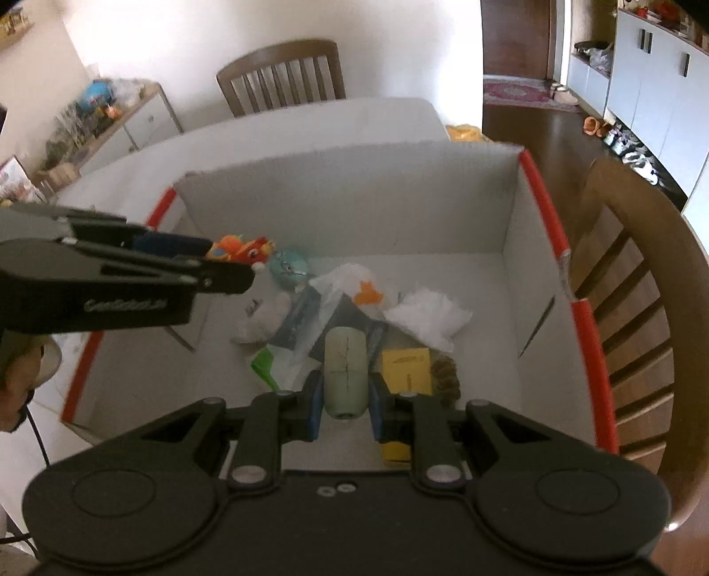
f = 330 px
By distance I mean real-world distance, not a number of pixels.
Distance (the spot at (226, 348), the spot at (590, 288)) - 509 millimeters
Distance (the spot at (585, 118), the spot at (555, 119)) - 312 millimeters
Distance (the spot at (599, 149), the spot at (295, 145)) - 2116 millimeters
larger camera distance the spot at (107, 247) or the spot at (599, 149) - The spot at (599, 149)
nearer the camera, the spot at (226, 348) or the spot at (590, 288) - The spot at (226, 348)
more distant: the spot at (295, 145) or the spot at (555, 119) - The spot at (555, 119)
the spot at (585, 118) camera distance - 1686 millimeters
